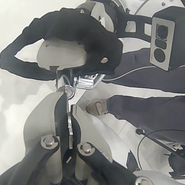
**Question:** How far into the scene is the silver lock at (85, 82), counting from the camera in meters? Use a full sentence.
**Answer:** The z-distance from the camera to the silver lock at (85, 82) is 0.166m.

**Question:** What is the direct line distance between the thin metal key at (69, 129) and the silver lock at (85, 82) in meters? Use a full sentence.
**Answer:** Measured in 3D, the distance from the thin metal key at (69, 129) to the silver lock at (85, 82) is 0.065m.

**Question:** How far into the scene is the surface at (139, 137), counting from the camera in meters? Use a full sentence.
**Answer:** The surface at (139, 137) lies at roughly 1.588m from the camera.

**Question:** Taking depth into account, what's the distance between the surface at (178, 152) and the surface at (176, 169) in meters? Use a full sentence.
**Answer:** The vector from the surface at (178, 152) to the surface at (176, 169) has a length of 0.257m.

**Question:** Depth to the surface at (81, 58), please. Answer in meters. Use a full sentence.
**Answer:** The scene depth at the surface at (81, 58) is 0.150m.

